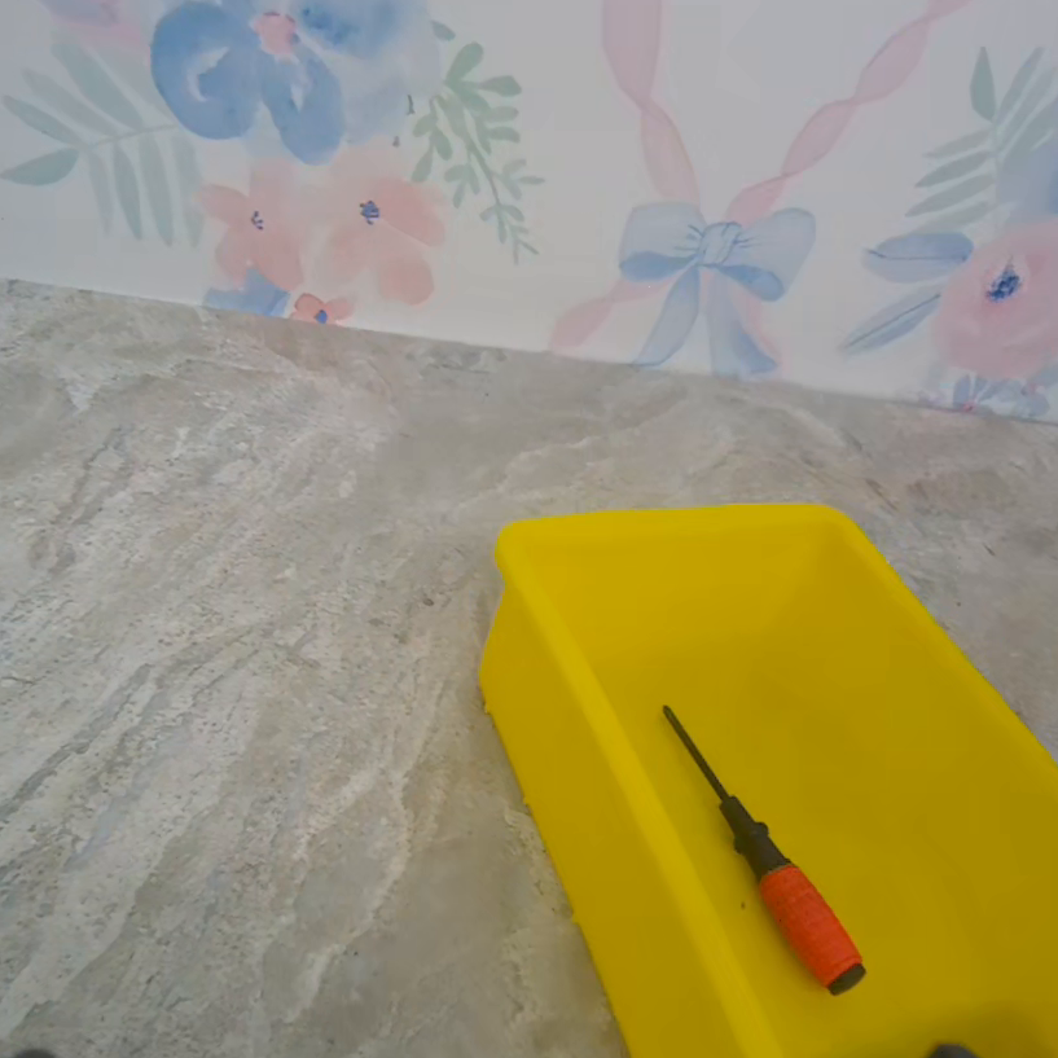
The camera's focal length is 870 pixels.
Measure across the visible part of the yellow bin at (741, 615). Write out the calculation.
True span: about 18.0 cm
Edges: (599, 972), (1049, 757)
Apparent span = sqrt((1049 - 599)^2 + (972 - 757)^2) = 499 px
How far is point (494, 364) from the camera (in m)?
0.552
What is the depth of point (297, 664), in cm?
35.6
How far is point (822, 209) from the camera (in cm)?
58.5
